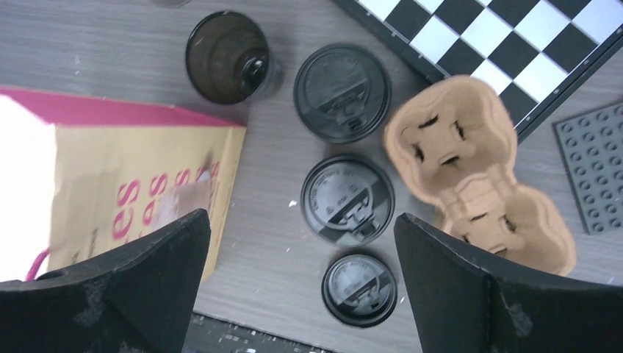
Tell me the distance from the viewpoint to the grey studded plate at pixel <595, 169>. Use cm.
It's roughly 32.9cm from the lens.
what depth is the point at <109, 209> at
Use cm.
Roughly 20.1cm.
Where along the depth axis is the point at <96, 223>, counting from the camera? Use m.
Looks like 0.192m.
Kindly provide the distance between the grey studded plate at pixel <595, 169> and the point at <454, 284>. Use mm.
It comes to 355mm.
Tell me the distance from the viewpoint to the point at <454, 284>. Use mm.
About 90mm.
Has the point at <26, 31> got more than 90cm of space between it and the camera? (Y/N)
N
